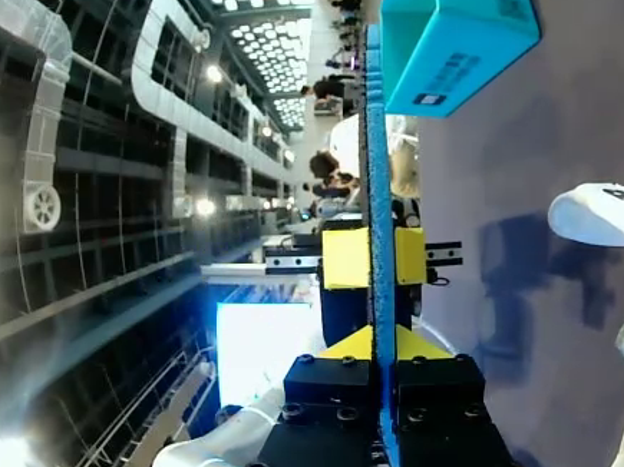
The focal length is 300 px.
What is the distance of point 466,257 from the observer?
1.714 ft

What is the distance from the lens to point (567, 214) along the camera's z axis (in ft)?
0.253

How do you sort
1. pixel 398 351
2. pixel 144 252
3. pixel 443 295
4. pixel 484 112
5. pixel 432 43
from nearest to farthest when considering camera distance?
pixel 398 351
pixel 432 43
pixel 484 112
pixel 443 295
pixel 144 252

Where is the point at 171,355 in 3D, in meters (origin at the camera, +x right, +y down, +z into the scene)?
(-3.276, 2.683, 5.857)

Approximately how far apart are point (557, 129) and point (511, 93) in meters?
0.115

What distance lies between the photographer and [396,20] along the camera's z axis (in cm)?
56.7

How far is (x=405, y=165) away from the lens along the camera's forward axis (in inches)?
81.51

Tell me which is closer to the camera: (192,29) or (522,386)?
(522,386)

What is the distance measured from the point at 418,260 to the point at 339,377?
0.242 feet

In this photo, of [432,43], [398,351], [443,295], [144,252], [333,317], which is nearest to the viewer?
[398,351]

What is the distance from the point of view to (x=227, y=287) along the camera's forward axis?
286.50 inches

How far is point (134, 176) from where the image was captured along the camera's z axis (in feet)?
16.510

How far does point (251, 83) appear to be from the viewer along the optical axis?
7.650 m

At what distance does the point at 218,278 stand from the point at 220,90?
467.2 centimetres

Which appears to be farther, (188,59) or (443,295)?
(188,59)

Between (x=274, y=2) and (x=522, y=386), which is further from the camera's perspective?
(x=274, y=2)

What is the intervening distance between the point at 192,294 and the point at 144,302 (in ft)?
5.172

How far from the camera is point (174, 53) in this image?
5.305 meters

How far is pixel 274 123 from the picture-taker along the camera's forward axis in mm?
7849

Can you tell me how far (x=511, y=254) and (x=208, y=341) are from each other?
312.03 inches

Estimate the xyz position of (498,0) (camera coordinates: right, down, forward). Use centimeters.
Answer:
(19.9, -27.8, 22.4)

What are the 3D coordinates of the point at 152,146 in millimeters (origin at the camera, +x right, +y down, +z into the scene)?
(-3362, -1652, 5415)

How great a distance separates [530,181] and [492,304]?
0.723 ft
